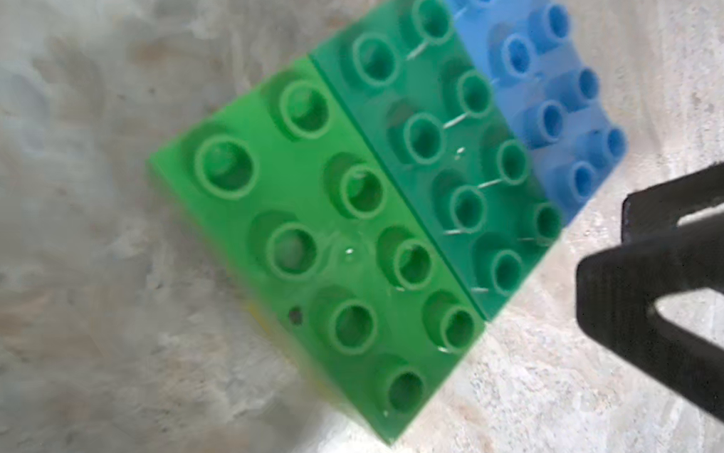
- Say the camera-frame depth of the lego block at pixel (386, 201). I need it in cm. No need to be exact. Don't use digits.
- Ten centimetres
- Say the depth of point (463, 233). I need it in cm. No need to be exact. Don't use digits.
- Eleven centimetres
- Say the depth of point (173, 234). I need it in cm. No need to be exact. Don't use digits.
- Eleven centimetres
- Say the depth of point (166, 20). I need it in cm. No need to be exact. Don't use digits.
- Twelve centimetres
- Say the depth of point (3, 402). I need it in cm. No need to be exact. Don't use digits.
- Ten centimetres
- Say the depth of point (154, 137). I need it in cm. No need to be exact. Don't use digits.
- Eleven centimetres
